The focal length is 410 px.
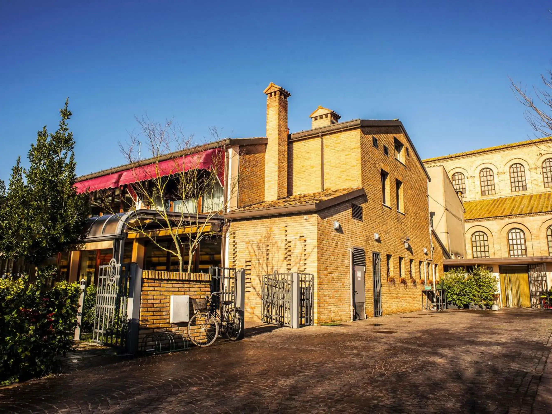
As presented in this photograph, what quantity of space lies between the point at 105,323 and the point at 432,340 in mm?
7466

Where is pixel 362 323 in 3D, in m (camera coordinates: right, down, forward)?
(2.88, 3.89, 13.69)

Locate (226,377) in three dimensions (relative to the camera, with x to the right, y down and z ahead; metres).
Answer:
(-0.71, 2.47, 5.93)

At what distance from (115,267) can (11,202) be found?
916 centimetres

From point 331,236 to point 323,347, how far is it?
18.6 feet

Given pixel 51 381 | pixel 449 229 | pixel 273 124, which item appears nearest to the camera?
pixel 51 381

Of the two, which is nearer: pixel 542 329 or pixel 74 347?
pixel 74 347

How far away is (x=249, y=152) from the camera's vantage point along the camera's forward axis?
1645cm

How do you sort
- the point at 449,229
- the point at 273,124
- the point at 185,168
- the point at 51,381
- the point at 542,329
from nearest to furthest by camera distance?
1. the point at 51,381
2. the point at 542,329
3. the point at 185,168
4. the point at 273,124
5. the point at 449,229

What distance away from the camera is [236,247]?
1471 centimetres

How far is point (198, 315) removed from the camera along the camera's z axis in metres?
8.99

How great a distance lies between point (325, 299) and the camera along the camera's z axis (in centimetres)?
1325

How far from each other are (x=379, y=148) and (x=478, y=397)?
14.4 m

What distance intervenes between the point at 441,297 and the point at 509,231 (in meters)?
14.4

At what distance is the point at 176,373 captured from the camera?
20.5 feet

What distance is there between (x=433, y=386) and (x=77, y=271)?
14.9 m

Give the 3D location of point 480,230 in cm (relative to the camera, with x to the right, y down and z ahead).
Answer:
(1718, 200, 3427)

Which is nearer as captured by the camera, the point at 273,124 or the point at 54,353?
the point at 54,353

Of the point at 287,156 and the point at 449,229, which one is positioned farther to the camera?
the point at 449,229

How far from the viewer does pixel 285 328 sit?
1191cm

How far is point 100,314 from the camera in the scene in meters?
8.99

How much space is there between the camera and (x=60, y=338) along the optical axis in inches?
244

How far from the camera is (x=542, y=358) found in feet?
24.2
